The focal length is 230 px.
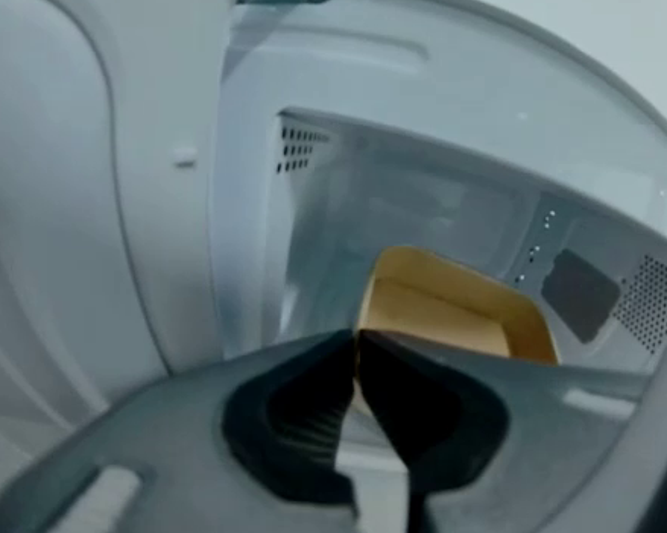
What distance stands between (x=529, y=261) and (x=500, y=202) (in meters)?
0.10

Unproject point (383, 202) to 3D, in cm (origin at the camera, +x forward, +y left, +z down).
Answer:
(33.8, -7.8, -9.7)

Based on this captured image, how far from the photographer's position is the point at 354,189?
33.1cm

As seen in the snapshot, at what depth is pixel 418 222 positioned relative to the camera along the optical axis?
34.3 centimetres

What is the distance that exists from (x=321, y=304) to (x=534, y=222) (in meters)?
0.34

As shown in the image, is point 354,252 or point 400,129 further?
point 354,252

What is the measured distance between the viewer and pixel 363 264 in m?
0.34

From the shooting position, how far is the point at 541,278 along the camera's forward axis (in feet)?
0.85

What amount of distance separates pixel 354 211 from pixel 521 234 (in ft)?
0.91

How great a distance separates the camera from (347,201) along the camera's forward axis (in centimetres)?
33.3

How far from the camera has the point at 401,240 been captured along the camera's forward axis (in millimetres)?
361

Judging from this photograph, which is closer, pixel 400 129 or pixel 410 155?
pixel 400 129

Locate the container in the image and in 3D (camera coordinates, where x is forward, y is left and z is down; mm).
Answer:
(461, 310), at (170, -100, 38)

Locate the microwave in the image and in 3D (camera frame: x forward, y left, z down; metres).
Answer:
(354, 198), at (0.339, -0.033, -0.105)

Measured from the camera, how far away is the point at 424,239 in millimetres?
353

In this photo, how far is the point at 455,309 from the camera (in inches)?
6.70

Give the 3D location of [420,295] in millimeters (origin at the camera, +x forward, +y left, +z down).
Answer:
(174, -67, 24)
